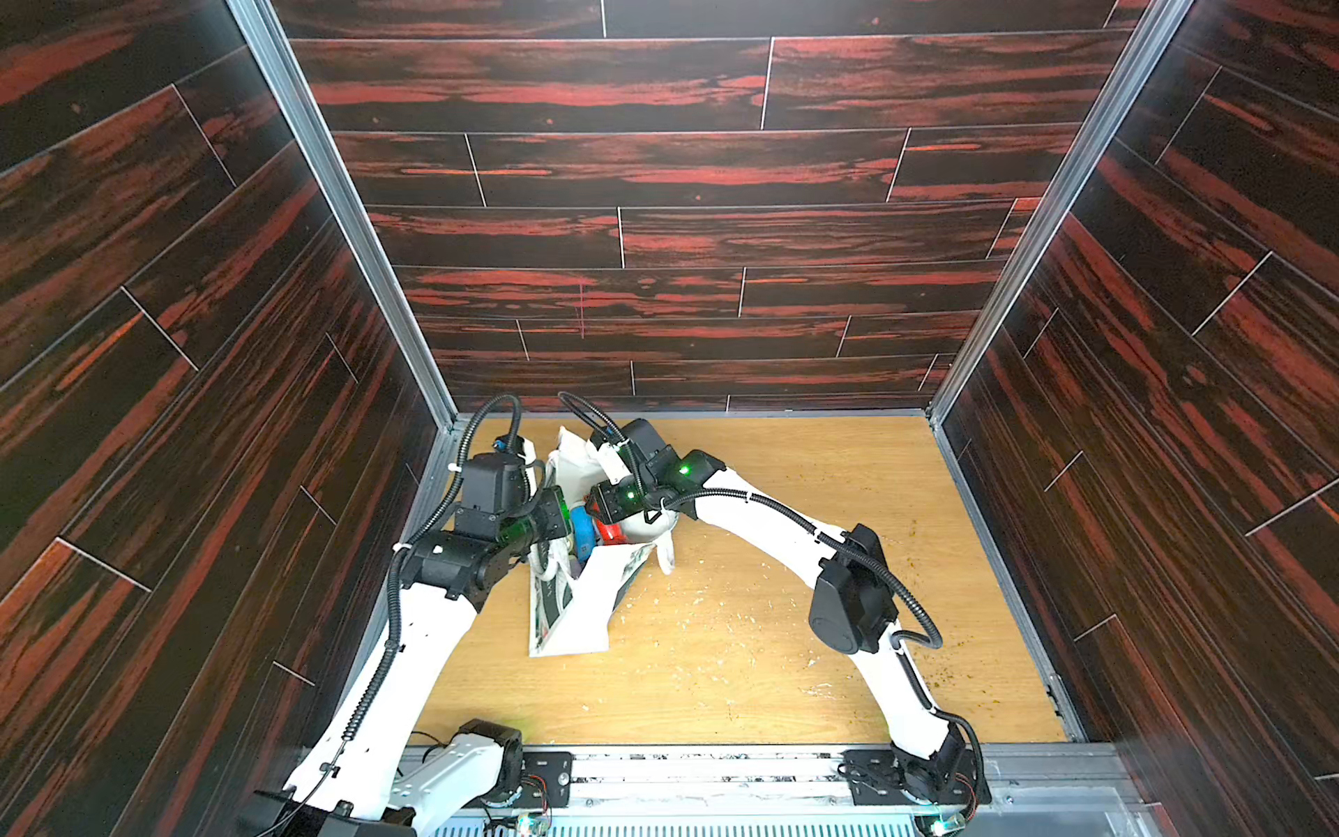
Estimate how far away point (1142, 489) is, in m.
0.714
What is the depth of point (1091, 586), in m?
0.805
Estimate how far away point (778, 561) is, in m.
0.596
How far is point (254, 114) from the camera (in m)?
0.701
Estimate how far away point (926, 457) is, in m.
1.156
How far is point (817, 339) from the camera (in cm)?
106.8
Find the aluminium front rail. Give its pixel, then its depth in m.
(646, 788), 0.753 m
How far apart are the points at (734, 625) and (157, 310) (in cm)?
87.9
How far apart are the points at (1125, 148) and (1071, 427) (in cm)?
41.1
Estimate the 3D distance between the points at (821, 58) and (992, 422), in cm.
73.7
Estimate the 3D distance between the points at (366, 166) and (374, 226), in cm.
10.3
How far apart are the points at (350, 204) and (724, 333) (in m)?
0.689
